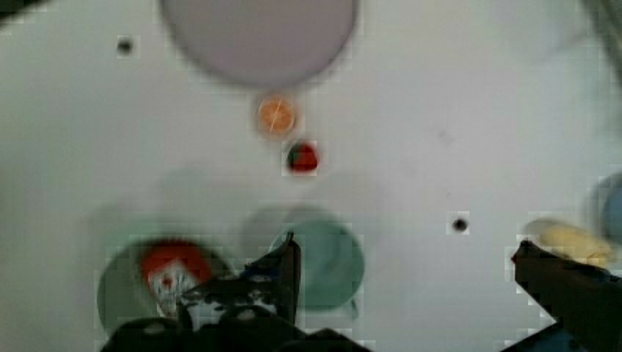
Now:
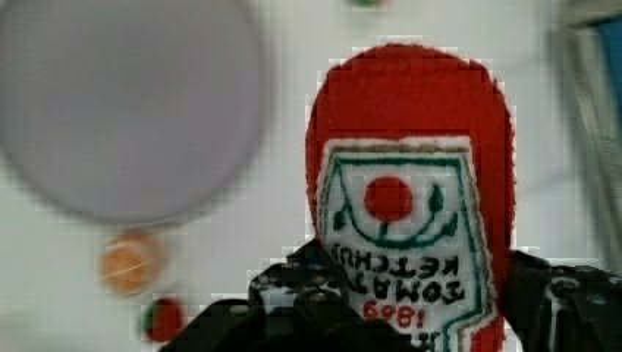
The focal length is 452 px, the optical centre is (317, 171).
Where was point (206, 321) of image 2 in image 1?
on the gripper
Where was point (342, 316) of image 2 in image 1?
on the gripper
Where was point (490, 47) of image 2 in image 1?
[353, 211]
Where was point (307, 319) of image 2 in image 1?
on the gripper
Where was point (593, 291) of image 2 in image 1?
on the gripper
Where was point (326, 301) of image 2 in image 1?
on the gripper
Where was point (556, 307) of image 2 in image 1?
on the gripper
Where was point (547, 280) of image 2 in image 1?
on the gripper
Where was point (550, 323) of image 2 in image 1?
on the gripper
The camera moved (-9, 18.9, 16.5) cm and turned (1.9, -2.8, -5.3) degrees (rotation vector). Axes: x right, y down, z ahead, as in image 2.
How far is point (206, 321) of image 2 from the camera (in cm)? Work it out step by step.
Match in image 1: it moves with the camera, so can't triangulate
Depth ≈ 9.9 cm
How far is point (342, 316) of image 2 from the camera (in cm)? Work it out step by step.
Match in image 1: it moves with the camera, so can't triangulate
Depth ≈ 10.2 cm
